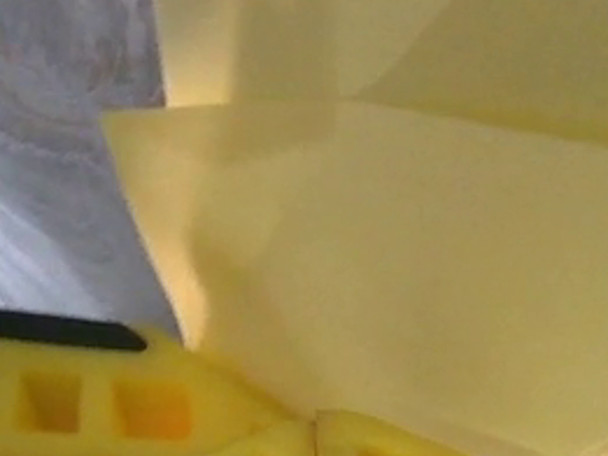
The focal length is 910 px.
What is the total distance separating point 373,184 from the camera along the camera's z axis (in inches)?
4.17

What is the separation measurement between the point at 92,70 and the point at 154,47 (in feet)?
0.061

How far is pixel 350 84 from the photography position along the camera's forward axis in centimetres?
10.5

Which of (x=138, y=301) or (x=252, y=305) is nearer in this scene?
(x=252, y=305)

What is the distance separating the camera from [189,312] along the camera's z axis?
0.443ft

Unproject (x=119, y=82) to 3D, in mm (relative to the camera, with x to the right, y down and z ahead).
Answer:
(-28, -23, 138)

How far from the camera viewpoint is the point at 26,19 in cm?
15.3

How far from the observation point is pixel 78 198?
0.158 m

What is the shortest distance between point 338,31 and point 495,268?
0.105ft

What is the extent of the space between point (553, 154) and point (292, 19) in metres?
0.037

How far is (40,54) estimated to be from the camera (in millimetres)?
153

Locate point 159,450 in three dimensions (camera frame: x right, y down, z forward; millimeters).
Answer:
(-17, 26, 112)

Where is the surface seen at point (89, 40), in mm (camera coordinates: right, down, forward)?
(-34, -30, 142)

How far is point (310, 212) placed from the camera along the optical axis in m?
0.115

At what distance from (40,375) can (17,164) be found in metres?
0.064

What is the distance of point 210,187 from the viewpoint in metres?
0.127

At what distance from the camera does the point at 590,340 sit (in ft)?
0.300

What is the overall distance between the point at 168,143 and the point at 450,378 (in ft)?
0.174

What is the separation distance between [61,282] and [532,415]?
0.329ft
